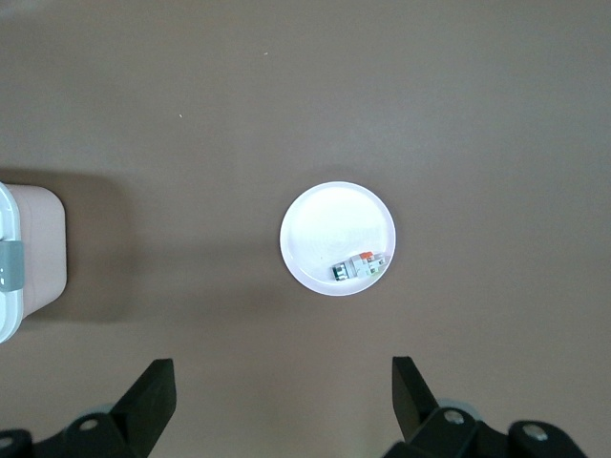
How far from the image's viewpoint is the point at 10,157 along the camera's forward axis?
606 millimetres

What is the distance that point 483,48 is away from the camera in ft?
1.860

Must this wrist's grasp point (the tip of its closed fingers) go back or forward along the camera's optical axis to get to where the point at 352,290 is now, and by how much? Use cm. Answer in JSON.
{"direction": "forward", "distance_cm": 43.6}

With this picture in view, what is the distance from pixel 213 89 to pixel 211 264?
0.284 m

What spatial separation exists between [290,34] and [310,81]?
7.8 cm

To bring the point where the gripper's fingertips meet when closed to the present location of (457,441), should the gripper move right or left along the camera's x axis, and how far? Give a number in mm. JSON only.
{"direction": "right", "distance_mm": 49}

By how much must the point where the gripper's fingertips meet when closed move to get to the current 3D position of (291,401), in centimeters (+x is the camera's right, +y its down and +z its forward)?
(-1.7, 23.9, 47.9)

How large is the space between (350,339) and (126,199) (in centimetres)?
44.2

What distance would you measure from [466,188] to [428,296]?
187 millimetres

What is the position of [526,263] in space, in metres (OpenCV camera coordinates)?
(0.360, 0.055, 0.604)

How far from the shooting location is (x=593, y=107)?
0.572 metres

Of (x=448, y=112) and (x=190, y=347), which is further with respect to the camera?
(x=190, y=347)

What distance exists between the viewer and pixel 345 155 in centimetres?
59.2

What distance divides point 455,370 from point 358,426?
0.196m

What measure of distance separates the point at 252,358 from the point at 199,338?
9.8 centimetres

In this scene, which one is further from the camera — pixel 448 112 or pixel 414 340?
pixel 414 340

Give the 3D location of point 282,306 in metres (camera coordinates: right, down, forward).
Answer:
(-0.043, 0.129, 0.623)

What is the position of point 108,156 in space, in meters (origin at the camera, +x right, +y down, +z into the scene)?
(-0.327, -0.122, 0.601)

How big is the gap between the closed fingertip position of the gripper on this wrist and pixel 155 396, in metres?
0.055

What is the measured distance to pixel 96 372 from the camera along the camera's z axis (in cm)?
64.6

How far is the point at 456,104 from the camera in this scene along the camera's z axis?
57.8cm

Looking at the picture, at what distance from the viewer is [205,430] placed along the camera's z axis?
2.145ft

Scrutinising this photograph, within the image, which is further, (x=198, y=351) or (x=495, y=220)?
(x=198, y=351)

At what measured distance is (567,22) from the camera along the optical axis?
1.834ft

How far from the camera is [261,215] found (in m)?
0.607
